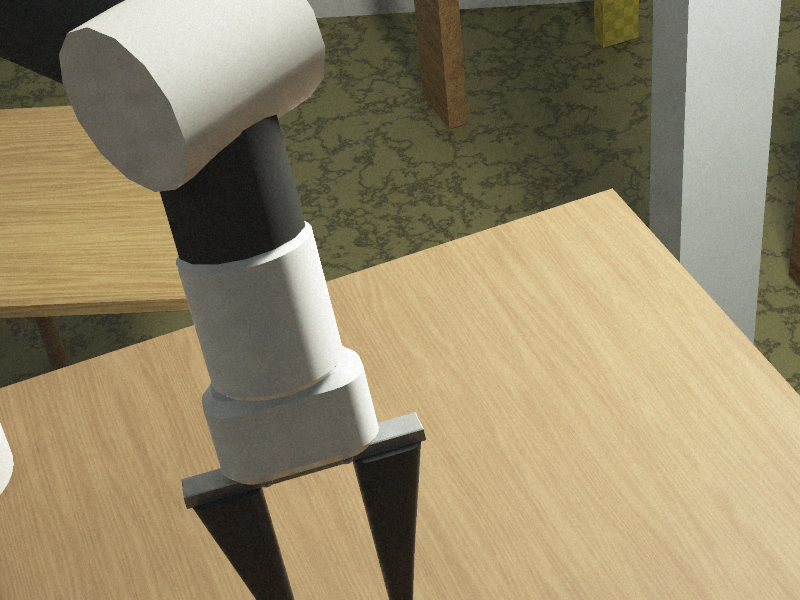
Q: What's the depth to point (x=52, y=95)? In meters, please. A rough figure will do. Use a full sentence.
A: Along the camera's viewing axis, point (x=52, y=95) is 2.9 m out.
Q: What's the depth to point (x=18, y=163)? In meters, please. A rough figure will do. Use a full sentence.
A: Along the camera's viewing axis, point (x=18, y=163) is 1.9 m out.
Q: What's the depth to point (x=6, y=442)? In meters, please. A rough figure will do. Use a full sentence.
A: Along the camera's viewing axis, point (x=6, y=442) is 0.9 m out.
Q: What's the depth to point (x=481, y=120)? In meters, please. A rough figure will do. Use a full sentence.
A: Along the camera's viewing axis, point (x=481, y=120) is 2.7 m out.
